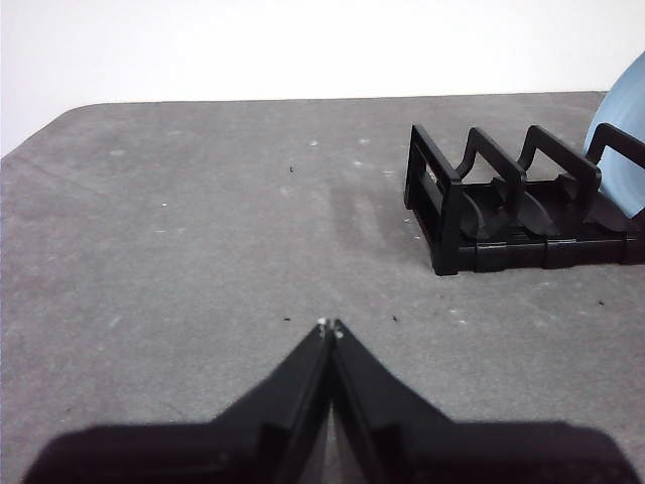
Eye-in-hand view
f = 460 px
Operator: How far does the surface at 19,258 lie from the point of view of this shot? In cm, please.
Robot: 36.8
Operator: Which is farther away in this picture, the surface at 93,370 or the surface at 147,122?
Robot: surface at 147,122
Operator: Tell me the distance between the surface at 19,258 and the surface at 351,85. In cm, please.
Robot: 55.2
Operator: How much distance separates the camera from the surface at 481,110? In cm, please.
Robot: 69.4
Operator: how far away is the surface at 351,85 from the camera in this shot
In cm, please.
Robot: 75.6
